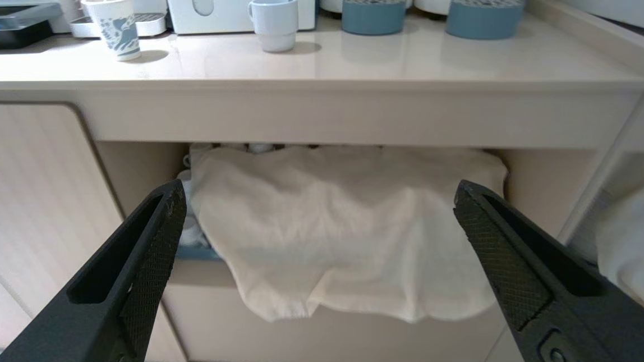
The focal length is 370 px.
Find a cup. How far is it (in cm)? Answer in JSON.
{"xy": [271, 31], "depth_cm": 58.7}
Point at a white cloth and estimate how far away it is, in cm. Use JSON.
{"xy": [331, 228], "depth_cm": 80.1}
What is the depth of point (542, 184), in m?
0.674
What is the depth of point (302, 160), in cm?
85.4
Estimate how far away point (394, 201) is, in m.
0.763
